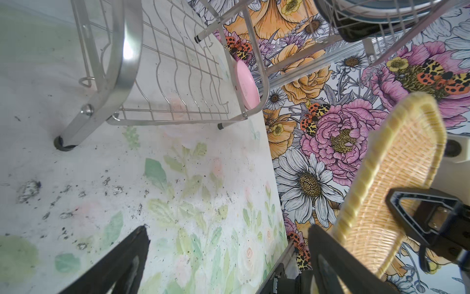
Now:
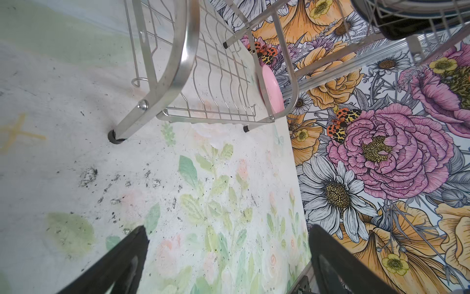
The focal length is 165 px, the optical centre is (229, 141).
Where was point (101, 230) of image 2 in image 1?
[48, 250]
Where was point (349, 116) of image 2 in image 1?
[319, 111]
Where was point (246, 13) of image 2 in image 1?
[218, 6]
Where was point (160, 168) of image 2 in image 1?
[123, 173]
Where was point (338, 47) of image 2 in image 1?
[309, 44]
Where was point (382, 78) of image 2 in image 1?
[348, 75]
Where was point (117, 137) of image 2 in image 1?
[65, 143]
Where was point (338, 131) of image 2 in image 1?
[310, 125]
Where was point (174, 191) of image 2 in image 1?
[139, 197]
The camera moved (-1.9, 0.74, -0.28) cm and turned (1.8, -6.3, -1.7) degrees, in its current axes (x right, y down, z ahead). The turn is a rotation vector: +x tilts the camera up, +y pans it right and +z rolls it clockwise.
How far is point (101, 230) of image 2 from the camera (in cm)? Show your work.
Match in image 1: (48, 250)
Lens distortion: small, but non-square pixels can throw off triangulation
Depth ≈ 15.9 cm
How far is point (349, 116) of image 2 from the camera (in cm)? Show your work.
Match in image 1: (319, 111)
Lens distortion: small
With the camera's turn undone = (319, 111) rotated by (-1.8, 6.3, 1.7) degrees = (344, 118)
Shift in x = 344 - 349 = -5 px, too small to triangulate
Depth ≈ 73.5 cm
